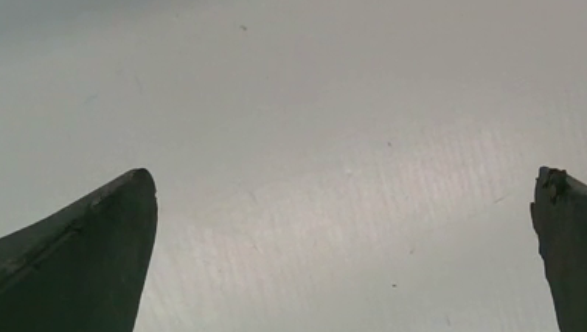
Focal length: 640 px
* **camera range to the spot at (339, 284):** 29 centimetres
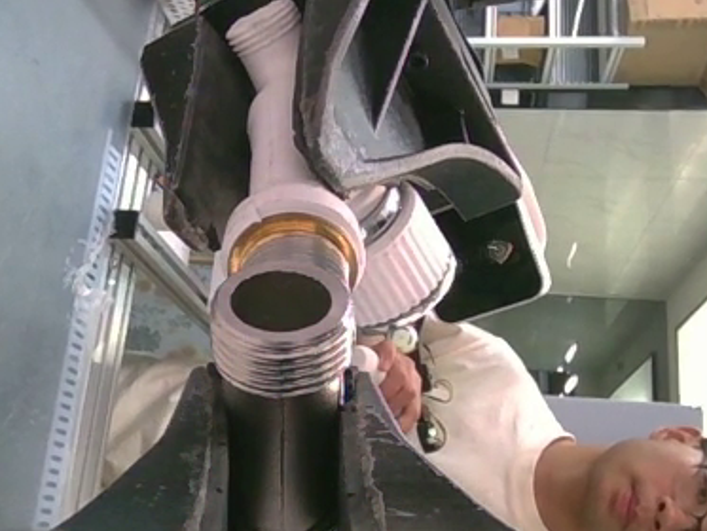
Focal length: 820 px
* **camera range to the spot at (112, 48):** 77 centimetres
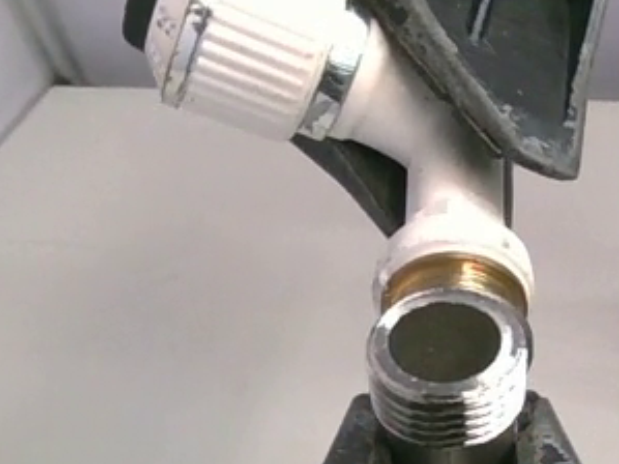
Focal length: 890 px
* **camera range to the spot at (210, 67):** 16 centimetres
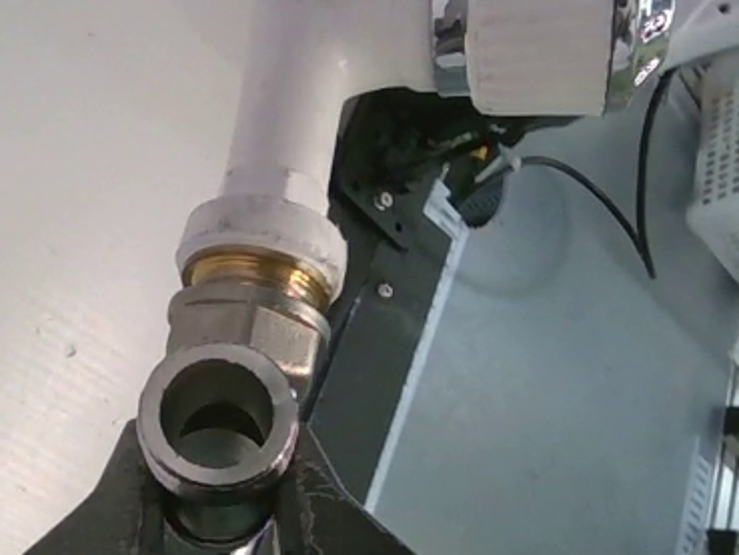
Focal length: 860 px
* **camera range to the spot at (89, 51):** 41 centimetres
